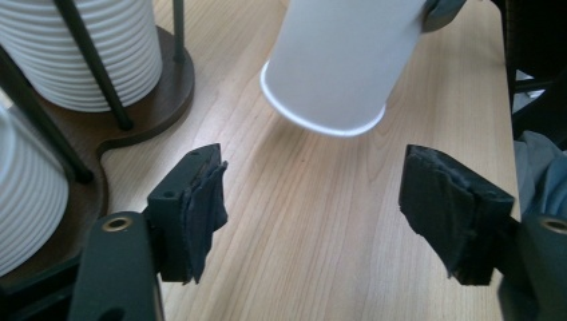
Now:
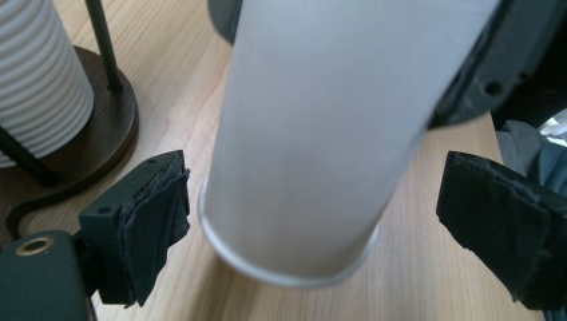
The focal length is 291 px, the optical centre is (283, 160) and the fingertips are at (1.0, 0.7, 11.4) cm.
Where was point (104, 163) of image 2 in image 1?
[167, 119]
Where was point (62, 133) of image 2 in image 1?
[141, 88]
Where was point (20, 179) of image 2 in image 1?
[107, 122]
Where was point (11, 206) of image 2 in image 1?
[99, 142]
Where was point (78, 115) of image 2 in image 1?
[152, 77]
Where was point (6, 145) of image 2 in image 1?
[108, 92]
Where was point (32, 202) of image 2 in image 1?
[113, 141]
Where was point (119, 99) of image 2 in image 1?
[181, 69]
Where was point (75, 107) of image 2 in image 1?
[151, 70]
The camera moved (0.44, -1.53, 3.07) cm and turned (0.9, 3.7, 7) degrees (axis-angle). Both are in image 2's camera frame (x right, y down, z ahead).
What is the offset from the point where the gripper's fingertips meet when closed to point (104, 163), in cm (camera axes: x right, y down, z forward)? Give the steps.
Same point in image 1: (167, 119)
Lens distortion: small
With the camera's turn undone = (167, 119) rotated by (-0.9, -3.7, -7) degrees = (141, 139)
Parallax in x = 141 - 104 = 37 px
Pixels from centre = 141 - 283 = -142 px
Depth = (focal length * move right - pixels from centre * move ahead) / parallax = (291 * 0.44 - (-142) * 3.07) / 37 = (128.04 - (-435.94)) / 37 = 563.98 / 37 = 15.2 cm
Right of the camera = (x - centre x) * depth / focal length = (104 - 283) * 15.2 / 291 = -9.3 cm
Down from the camera = (y - centre y) * depth / focal length = (163 - 160) * 15.2 / 291 = 0.2 cm
Offset = (right, down, depth) - fingertips = (-9.3, 0.2, 15.2) - (1.0, 0.7, 11.4) = (-10.3, -0.5, 3.8) cm
Between the fingers? no
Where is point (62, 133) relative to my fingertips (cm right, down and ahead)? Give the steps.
Same point in image 1: (141, 88)
Lens distortion: small
With the camera's turn undone = (141, 88) rotated by (-0.9, -3.7, -7) degrees = (110, 110)
Parallax in x = 110 - 62 = 48 px
Pixels from centre = 110 - 283 = -173 px
Depth = (focal length * move right - pixels from centre * move ahead) / parallax = (291 * 0.44 - (-173) * 3.07) / 48 = (128.04 - (-531.11)) / 48 = 659.15 / 48 = 13.7 cm
Right of the camera = (x - centre x) * depth / focal length = (62 - 283) * 13.7 / 291 = -10.4 cm
Down from the camera = (y - centre y) * depth / focal length = (133 - 160) * 13.7 / 291 = -1.3 cm
Offset = (right, down, depth) - fingertips = (-10.4, -1.3, 13.7) - (1.0, 0.7, 11.4) = (-11.4, -2.0, 2.3) cm
Between the fingers? no
